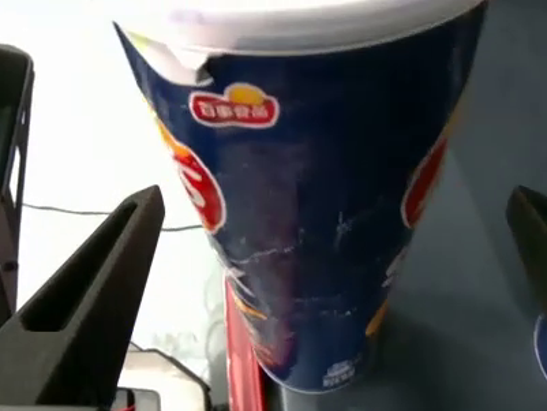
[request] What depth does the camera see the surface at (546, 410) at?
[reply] 199 millimeters
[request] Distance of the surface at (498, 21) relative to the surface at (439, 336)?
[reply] 286 millimeters
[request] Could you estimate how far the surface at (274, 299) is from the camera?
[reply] 133 millimeters
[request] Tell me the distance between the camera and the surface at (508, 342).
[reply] 219 millimeters
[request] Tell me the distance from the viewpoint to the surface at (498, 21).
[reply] 371 millimeters
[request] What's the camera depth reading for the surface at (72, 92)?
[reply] 1661 millimeters
